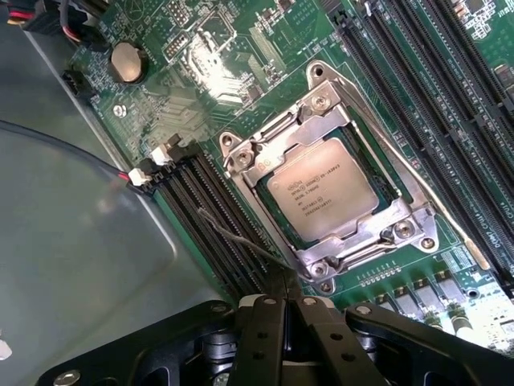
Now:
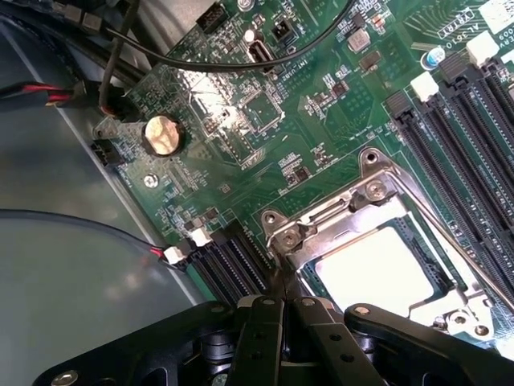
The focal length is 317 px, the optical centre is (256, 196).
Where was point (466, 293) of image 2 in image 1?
[411, 205]
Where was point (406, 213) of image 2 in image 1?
[350, 122]
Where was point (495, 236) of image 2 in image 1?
[437, 144]
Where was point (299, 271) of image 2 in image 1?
[254, 190]
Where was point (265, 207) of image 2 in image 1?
[223, 129]
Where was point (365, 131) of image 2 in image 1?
[312, 44]
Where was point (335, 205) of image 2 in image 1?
[284, 119]
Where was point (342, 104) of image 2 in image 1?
[289, 18]
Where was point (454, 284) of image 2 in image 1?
[399, 196]
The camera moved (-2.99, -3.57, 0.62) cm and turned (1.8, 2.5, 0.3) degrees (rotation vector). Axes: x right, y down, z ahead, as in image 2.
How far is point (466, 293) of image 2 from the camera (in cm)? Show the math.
In image 1: (411, 205)
Lens distortion: small
Corrected for the turn = (411, 205) rotated by (-1.8, -2.5, -0.3) degrees = (394, 214)
Parallax in y = 214 − 293 = -79 px
Pixels from centre = 214 − 196 = 18 px
Depth = (focal length × move down − pixels from centre × move ahead) ÷ parallax = (317 × (-3.57) − 18 × 0.62) ÷ (-79) = (-1131.69 − 11.16) ÷ (-79) = -1142.85 ÷ (-79) = 14.5 cm
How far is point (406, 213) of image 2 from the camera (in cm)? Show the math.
In image 1: (350, 122)
Lens distortion: small
Corrected for the turn = (350, 122) rotated by (-1.8, -2.5, -0.3) degrees = (334, 133)
Parallax in y = 133 − 213 = -80 px
Pixels from centre = 133 − 196 = -63 px
Depth = (focal length × move down − pixels from centre × move ahead) ÷ parallax = (317 × (-3.57) − (-63) × 0.62) ÷ (-80) = (-1131.69 − (-39.06)) ÷ (-80) = -1092.63 ÷ (-80) = 13.7 cm
